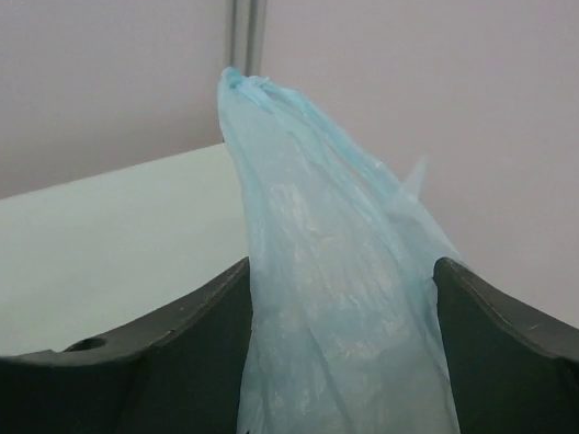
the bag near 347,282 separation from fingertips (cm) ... 2.9
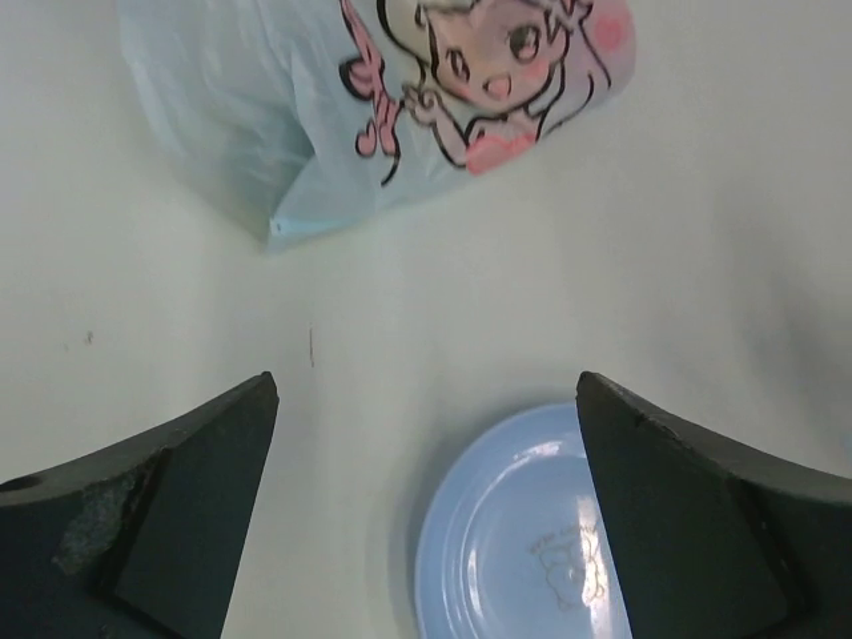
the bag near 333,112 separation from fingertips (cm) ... 18.8
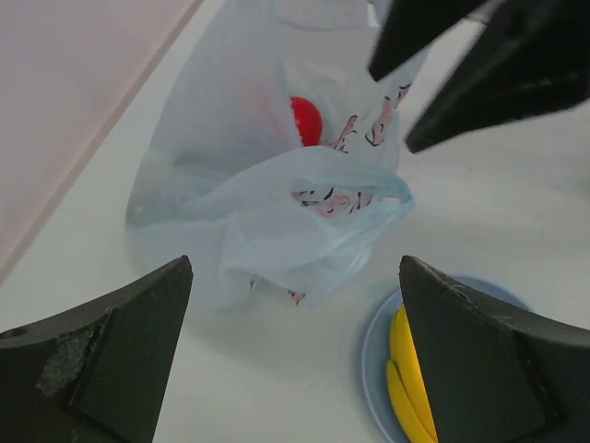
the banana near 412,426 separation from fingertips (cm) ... 27.0
